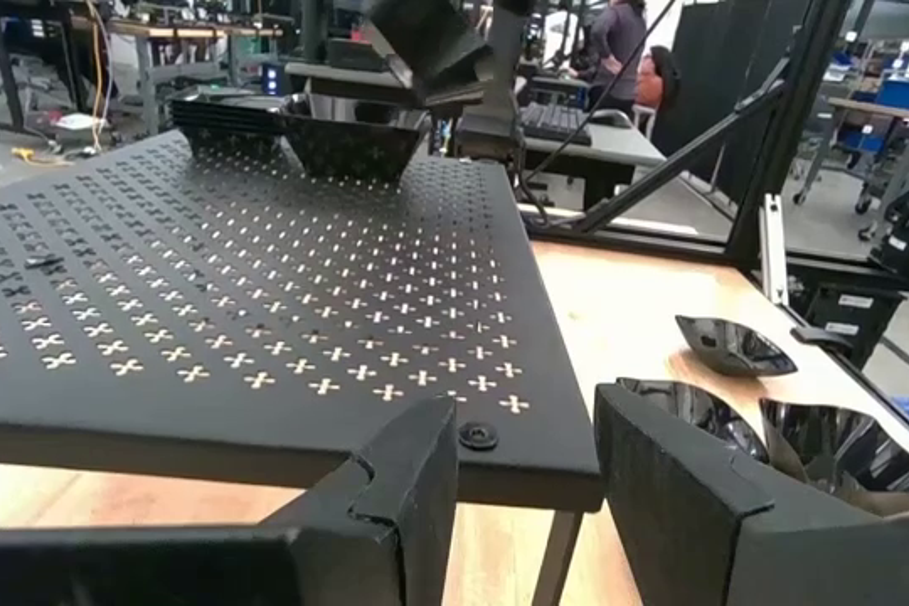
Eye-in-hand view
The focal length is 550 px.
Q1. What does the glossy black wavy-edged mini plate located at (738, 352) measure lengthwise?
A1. About 3.7 inches.

